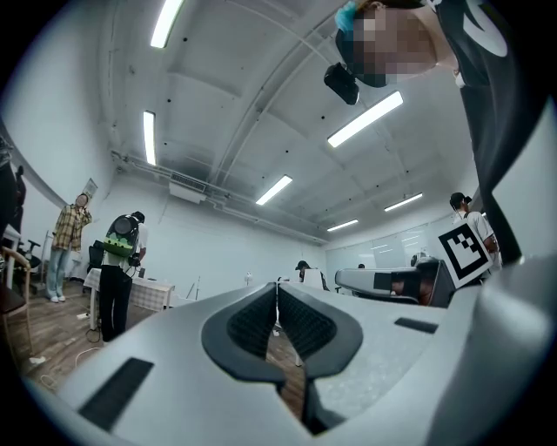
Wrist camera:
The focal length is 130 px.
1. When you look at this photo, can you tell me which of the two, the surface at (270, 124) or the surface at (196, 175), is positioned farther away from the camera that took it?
surface at (196, 175)
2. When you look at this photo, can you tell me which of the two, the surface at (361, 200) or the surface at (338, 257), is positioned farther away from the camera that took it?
surface at (338, 257)
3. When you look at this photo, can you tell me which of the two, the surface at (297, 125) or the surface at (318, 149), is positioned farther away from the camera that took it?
surface at (318, 149)
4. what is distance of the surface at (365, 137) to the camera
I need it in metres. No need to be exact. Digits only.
2.2
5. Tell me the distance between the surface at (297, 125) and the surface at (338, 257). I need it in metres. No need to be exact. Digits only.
5.3
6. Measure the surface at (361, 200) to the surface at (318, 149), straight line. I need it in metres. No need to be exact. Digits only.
2.7
